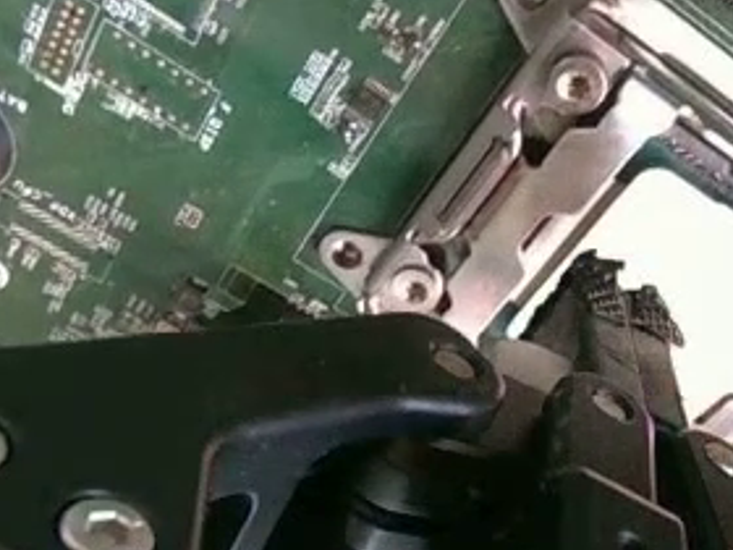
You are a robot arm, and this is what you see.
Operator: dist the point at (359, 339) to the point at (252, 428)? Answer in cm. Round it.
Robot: Somewhere around 2 centimetres.
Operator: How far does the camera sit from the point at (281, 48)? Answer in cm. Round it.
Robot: Looks like 17 centimetres.
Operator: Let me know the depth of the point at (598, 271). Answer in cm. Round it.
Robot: The point at (598, 271) sits about 16 centimetres away.
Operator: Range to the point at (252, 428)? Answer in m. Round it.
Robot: It's 0.09 metres away.
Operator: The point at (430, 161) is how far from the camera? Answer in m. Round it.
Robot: I'd say 0.17 metres.
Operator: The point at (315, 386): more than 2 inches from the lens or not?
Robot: yep
